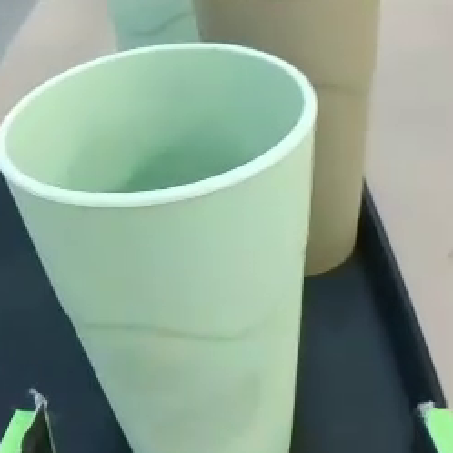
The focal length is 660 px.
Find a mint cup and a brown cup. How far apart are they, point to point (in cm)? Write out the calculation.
Mint cup: pixel (159, 164), depth ≈ 22.9 cm
Brown cup: pixel (295, 0), depth ≈ 24.1 cm
Offset across the image ≈ 8.3 cm
Depth offset = 24.1 - 22.9 = 1.2 cm
Distance = sqrt(offset across the image^2 + depth offset^2) = sqrt(8.3^2 + 1.2^2) = 8.4 cm
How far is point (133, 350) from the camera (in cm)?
18.0
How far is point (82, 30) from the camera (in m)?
0.68
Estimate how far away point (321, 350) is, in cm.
30.5
